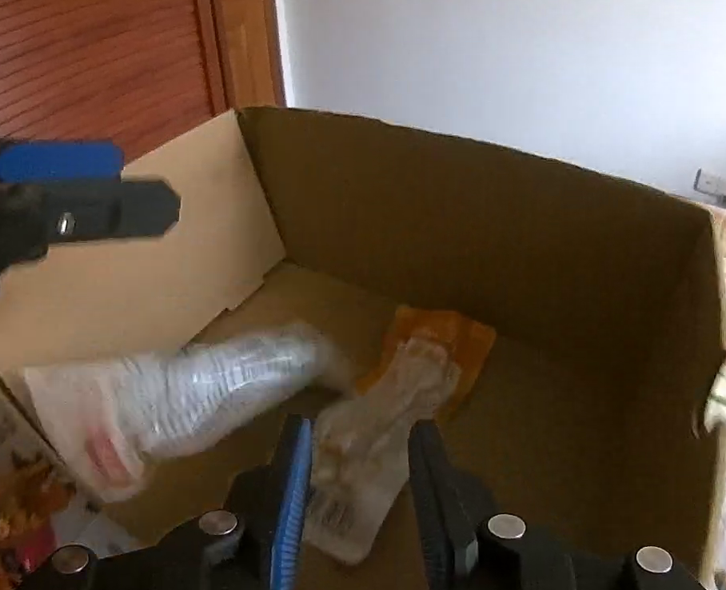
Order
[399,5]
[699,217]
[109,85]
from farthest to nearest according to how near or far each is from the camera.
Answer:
1. [399,5]
2. [109,85]
3. [699,217]

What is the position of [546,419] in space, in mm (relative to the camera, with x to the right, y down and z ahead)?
(101, 68, 253)

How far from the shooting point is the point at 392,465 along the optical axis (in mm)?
223

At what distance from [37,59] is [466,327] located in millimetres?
823

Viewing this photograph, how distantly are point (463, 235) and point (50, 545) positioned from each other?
28.6cm

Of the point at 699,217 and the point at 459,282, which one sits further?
the point at 459,282

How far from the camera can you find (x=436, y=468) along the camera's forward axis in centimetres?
9.4

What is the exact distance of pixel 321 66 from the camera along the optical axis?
197.9 centimetres

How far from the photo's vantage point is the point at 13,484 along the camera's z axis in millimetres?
225

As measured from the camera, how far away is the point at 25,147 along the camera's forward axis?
157mm

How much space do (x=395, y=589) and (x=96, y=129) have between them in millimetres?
920

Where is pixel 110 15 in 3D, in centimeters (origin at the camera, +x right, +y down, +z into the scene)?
(-47.5, -53.1, 73.3)

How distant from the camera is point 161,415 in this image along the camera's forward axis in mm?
208

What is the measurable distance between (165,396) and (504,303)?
0.647 feet

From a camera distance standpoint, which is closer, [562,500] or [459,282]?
[562,500]

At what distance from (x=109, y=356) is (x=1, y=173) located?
0.14m

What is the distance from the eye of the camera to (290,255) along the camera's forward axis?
0.37m

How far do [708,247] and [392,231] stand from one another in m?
0.19

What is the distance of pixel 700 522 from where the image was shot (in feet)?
0.30

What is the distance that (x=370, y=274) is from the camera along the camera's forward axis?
33.6 cm

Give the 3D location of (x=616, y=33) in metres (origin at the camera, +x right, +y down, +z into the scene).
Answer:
(0.864, -0.892, 1.348)

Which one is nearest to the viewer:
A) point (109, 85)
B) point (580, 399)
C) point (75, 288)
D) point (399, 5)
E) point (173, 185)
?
point (75, 288)
